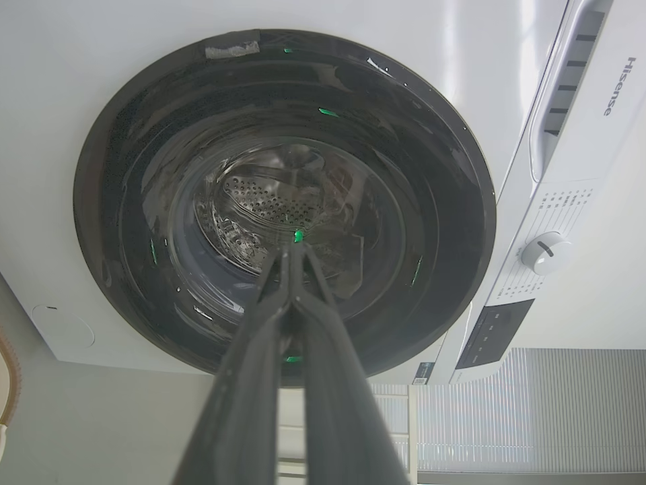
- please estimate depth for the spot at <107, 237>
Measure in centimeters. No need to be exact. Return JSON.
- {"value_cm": 40}
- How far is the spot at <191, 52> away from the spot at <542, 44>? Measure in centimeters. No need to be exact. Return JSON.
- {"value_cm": 33}
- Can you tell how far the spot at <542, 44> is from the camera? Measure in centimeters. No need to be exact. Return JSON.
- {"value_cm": 31}
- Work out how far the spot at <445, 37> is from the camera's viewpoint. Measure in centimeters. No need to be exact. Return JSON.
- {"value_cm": 30}
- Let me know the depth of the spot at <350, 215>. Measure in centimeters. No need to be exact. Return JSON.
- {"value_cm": 45}
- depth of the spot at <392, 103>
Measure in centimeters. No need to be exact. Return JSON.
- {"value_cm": 31}
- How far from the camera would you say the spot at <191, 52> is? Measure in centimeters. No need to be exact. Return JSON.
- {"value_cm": 28}
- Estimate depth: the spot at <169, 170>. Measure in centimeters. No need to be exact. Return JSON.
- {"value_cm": 37}
